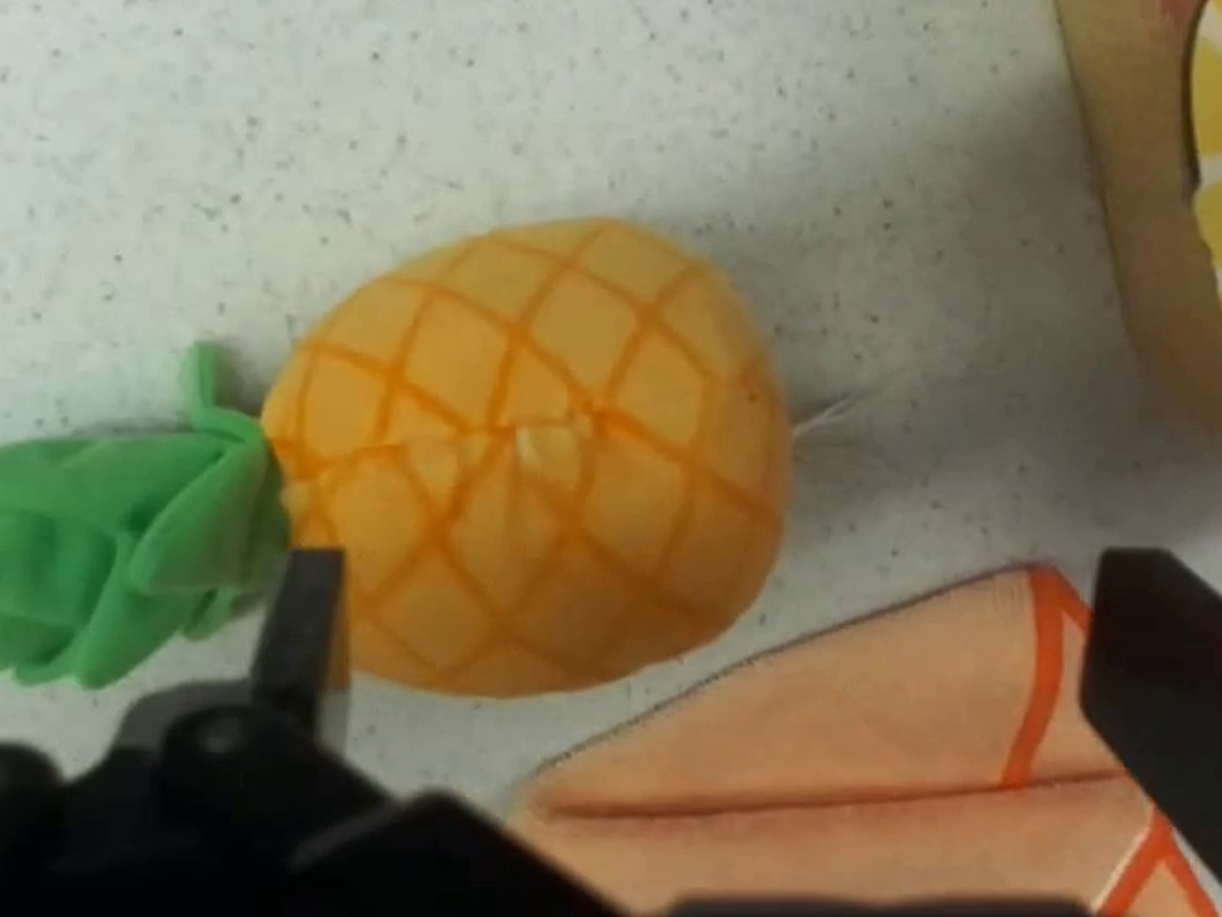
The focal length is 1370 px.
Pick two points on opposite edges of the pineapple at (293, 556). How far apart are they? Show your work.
Physical size: about 15.4 cm
Endpoints: (11, 670), (770, 366)
Size in the image = sqrt((770 - 11)^2 + (670 - 366)^2) = 818 px
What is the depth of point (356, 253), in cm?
28.0
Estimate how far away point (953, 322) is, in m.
0.31
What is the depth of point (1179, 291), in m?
0.29
